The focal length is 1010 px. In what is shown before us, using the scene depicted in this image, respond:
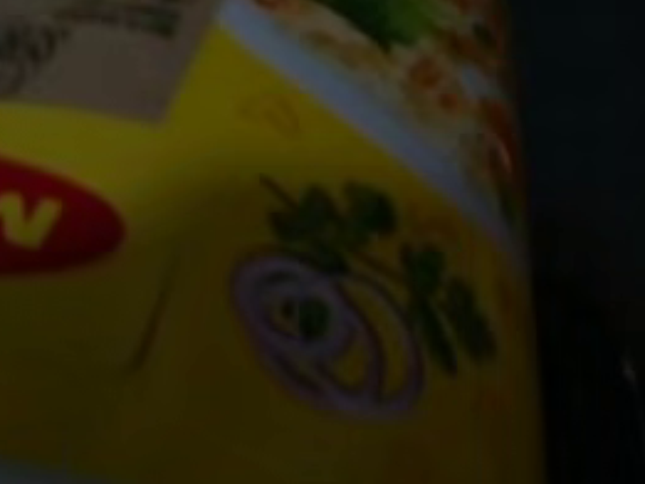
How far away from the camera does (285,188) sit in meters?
0.06

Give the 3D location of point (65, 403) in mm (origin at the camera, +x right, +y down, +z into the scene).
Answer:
(-13, 8, 55)

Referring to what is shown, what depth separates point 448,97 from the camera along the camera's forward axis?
79mm

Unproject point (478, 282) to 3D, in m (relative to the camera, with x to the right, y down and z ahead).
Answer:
(0.011, 0.003, 0.068)

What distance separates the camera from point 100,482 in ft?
0.17

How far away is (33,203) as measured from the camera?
0.206 ft

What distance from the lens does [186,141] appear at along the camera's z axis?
64 mm

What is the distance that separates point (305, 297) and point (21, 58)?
0.03 metres

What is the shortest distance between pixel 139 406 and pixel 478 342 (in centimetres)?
2.2

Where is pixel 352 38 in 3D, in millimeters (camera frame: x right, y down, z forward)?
(2, -16, 77)

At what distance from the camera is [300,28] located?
2.97 inches

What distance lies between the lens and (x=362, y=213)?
6.4 cm

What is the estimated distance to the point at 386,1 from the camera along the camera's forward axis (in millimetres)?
84

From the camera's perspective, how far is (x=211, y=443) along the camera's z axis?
0.06 meters
